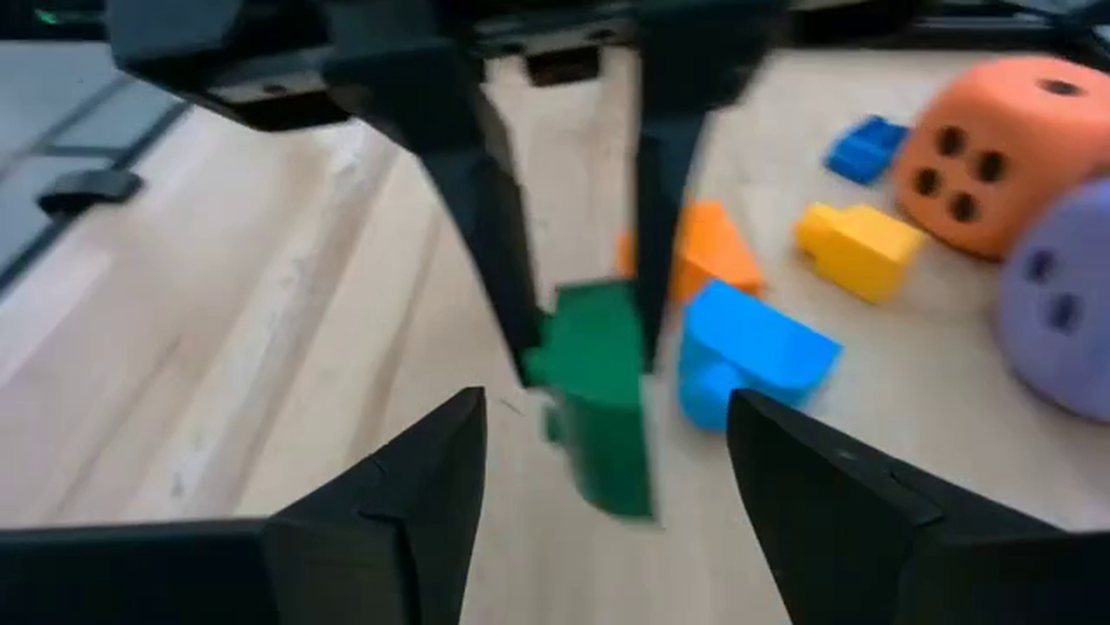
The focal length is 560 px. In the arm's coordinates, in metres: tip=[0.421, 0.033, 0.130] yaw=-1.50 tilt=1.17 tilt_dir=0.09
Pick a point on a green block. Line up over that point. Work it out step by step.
Green block: at (587, 361)
Spot straight below the gripper: (611, 411)
Gap right in the picture ≈ -0.004 m
Gap up in the picture ≈ 0.009 m
Picture right, in the arm's axes = (cos(yaw), sin(yaw)) = (cos(-1.50), sin(-1.50)) = (0.071, -0.997)
Picture up, in the arm's axes = (-sin(yaw), cos(yaw)) = (0.997, 0.071)
Move = gap right × picture right + gap up × picture up = -0.004 × (0.071, -0.997) + 0.009 × (0.997, 0.071) = (0.009, 0.005) m
New position = tip + move = (0.421, 0.033) + (0.009, 0.005) = (0.430, 0.038) m
Distance to move = √(0.009² + 0.005²) = 0.010 m
Lined up to begin with (within 0.02 m)? 0.010 < 0.02, so yes
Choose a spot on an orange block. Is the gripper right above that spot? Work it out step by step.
Orange block: at (715, 254)
Spot straight below the gripper: (611, 411)
Gap right in the picture ≈ 0.063 m
Gap up in the picture ≈ 0.152 m
Picture right, in the arm's axes = (cos(yaw), sin(yaw)) = (cos(-1.50), sin(-1.50)) = (0.071, -0.997)
Picture up, in the arm's axes = (-sin(yaw), cos(yaw)) = (0.997, 0.071)
Move = gap right × picture right + gap up × picture up = 0.063 × (0.071, -0.997) + 0.152 × (0.997, 0.071) = (0.156, -0.052) m
New position = tip + move = (0.421, 0.033) + (0.156, -0.052) = (0.577, -0.019) m
Distance to move = √(0.156² + (-0.052)²) = 0.164 m
Lined up (within 0.02 m)? 0.164 ≥ 0.02, so no
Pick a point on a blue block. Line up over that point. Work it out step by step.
Blue block: at (750, 348)
Spot straight below the gripper: (611, 411)
Gap right in the picture ≈ 0.066 m
Gap up in the picture ≈ 0.092 m
Picture right, in the arm's axes = (cos(yaw), sin(yaw)) = (cos(-1.50), sin(-1.50)) = (0.071, -0.997)
Picture up, in the arm's axes = (-sin(yaw), cos(yaw)) = (0.997, 0.071)
Move = gap right × picture right + gap up × picture up = 0.066 × (0.071, -0.997) + 0.092 × (0.997, 0.071) = (0.096, -0.059) m
New position = tip + move = (0.421, 0.033) + (0.096, -0.059) = (0.517, -0.026) m
Distance to move = √(0.096² + (-0.059)²) = 0.113 m
Lined up to begin with (within 0.02 m)? 0.113 ≥ 0.02, so no
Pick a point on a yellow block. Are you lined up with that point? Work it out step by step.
Yellow block: at (861, 243)
Spot straight below the gripper: (611, 411)
Gap right in the picture ≈ 0.136 m
Gap up in the picture ≈ 0.158 m
Picture right, in the arm's axes = (cos(yaw), sin(yaw)) = (cos(-1.50), sin(-1.50)) = (0.071, -0.997)
Picture up, in the arm's axes = (-sin(yaw), cos(yaw)) = (0.997, 0.071)
Move = gap right × picture right + gap up × picture up = 0.136 × (0.071, -0.997) + 0.158 × (0.997, 0.071) = (0.167, -0.124) m
New position = tip + move = (0.421, 0.033) + (0.167, -0.124) = (0.588, -0.091) m
Distance to move = √(0.167² + (-0.124)²) = 0.208 m
Lined up (within 0.02 m)? 0.208 ≥ 0.02, so no
